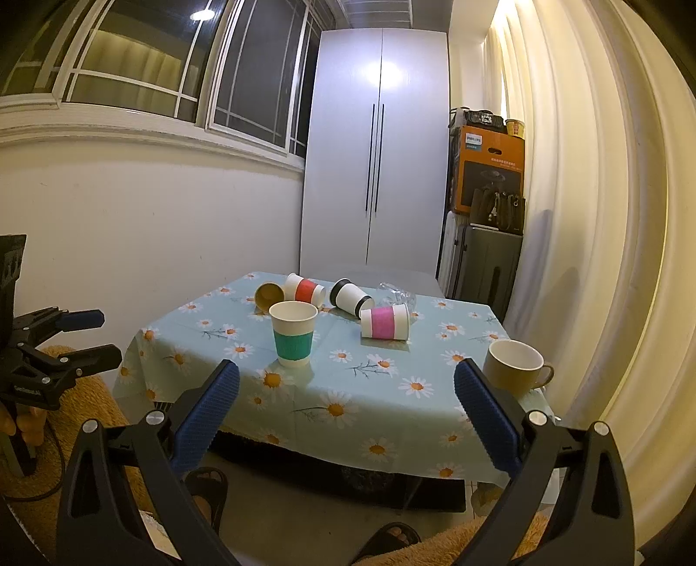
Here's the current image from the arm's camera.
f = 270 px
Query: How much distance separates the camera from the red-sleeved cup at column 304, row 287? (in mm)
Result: Around 638 millimeters.
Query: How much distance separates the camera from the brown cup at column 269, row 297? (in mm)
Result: Around 610 millimeters.
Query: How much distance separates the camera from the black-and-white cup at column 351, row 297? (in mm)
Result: Around 608 millimeters.
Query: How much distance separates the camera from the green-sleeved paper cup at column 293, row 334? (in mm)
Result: Around 387 millimeters.
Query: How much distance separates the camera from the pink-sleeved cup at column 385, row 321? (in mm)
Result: Around 500 millimeters.
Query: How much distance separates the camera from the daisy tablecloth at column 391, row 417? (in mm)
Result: Around 338 millimeters.
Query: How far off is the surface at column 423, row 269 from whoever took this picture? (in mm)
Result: It's 1830 millimeters away.
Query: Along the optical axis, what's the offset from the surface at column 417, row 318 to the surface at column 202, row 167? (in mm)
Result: Around 251 millimeters deeper.
